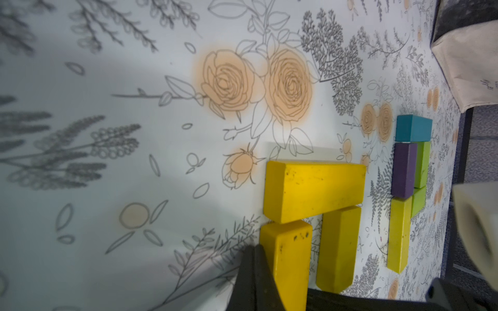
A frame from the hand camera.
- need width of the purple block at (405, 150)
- Approximately 28 mm.
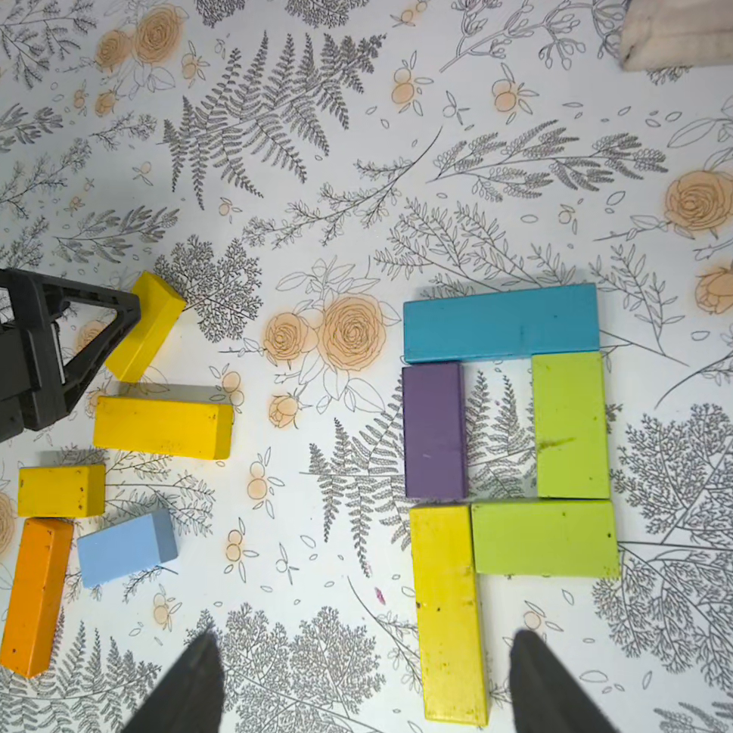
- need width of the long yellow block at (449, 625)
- Approximately 28 mm.
